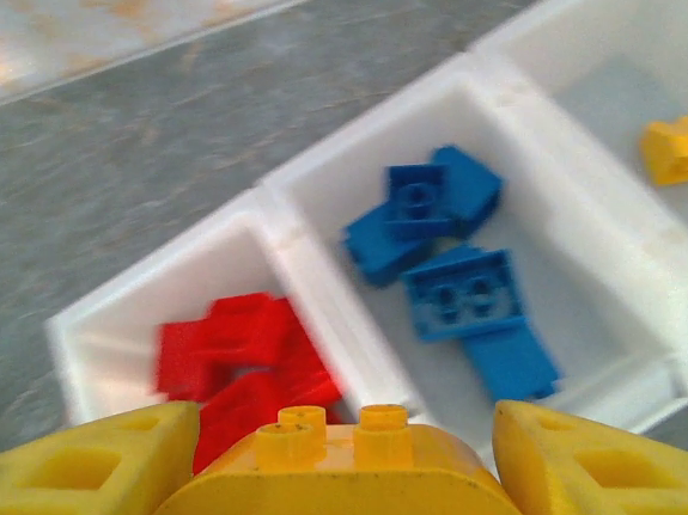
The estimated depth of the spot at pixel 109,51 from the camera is forty centimetres.
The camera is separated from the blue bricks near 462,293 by twenty-one centimetres.
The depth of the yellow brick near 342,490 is six centimetres.
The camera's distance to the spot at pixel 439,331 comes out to twenty-one centimetres.
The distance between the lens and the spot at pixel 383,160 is twenty-four centimetres.
